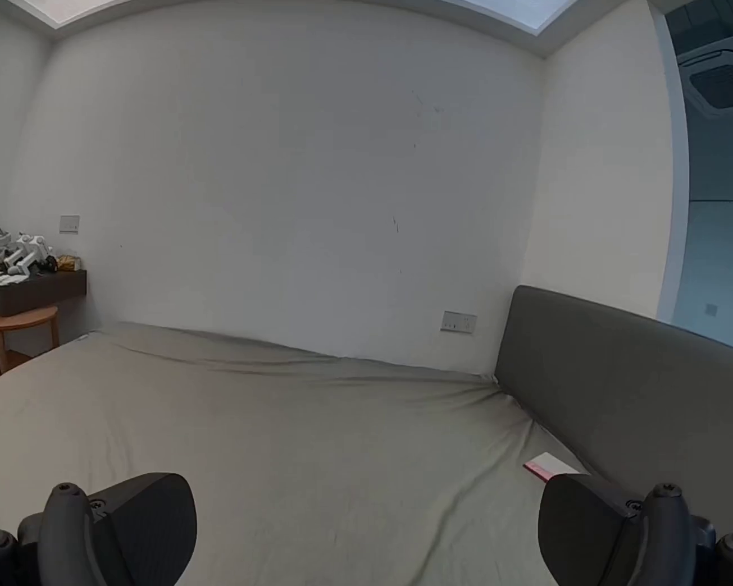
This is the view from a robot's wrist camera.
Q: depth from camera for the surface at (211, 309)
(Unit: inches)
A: Its depth is about 55.2 in.
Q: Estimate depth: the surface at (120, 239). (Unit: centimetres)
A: I'd estimate 131.0 cm.
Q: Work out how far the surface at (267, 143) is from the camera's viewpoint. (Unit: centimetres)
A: Approximately 132.3 cm.
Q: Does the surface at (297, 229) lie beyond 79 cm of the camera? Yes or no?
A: yes
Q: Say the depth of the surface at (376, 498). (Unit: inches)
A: Depth: 23.3 in.
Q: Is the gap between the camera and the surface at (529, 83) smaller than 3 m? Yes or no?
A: yes
